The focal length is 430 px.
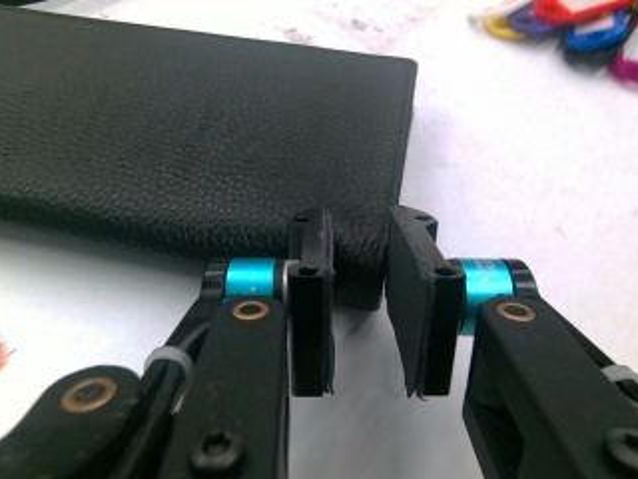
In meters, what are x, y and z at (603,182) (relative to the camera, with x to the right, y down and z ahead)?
(0.098, -0.020, 0.148)

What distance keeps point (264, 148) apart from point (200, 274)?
4.1cm

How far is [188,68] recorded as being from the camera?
145mm

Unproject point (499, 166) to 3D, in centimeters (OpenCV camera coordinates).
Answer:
(6.4, -2.6, 15.3)

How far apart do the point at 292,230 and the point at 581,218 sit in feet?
0.34

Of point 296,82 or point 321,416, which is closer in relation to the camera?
point 321,416

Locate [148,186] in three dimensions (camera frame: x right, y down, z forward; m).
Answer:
(-0.043, -0.013, 0.110)

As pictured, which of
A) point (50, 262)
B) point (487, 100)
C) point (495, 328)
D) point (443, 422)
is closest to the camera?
point (495, 328)

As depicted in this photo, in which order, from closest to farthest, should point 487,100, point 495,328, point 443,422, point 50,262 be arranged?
point 495,328, point 443,422, point 50,262, point 487,100

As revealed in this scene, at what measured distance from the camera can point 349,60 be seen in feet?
0.51

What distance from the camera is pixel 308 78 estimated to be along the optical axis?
14.4 centimetres

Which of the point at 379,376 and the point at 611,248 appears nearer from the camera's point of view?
the point at 379,376

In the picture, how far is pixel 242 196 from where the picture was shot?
0.351ft

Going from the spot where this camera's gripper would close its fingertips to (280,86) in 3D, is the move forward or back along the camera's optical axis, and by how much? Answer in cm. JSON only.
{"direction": "forward", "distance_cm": 2.6}

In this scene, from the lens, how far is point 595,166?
153 mm

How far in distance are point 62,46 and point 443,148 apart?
0.14 meters

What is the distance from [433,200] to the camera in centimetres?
14.4

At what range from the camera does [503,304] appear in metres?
0.07

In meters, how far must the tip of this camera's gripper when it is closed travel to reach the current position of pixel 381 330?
0.02

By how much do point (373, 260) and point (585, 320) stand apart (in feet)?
0.22

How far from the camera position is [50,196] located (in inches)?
4.70

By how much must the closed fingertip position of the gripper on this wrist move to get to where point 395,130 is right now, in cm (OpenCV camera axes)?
(1.3, -4.1, 2.0)

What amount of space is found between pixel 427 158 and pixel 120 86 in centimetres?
10.6

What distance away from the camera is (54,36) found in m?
0.16

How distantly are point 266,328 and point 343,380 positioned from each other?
5.3 cm

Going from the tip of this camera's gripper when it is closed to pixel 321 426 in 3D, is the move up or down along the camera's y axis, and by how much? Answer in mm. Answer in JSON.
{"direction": "down", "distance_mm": 38}

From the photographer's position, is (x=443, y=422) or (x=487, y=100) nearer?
(x=443, y=422)
